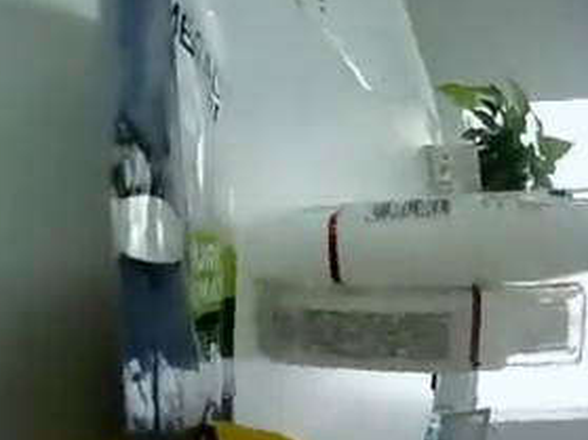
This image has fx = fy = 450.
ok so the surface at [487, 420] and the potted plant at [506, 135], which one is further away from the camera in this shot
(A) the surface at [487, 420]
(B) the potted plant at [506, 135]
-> (A)
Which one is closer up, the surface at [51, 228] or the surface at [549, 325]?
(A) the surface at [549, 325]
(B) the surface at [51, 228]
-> (B)
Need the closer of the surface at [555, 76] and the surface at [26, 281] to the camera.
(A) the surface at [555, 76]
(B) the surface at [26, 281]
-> (B)
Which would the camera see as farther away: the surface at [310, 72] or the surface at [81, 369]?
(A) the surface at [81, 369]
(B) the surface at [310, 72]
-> (B)
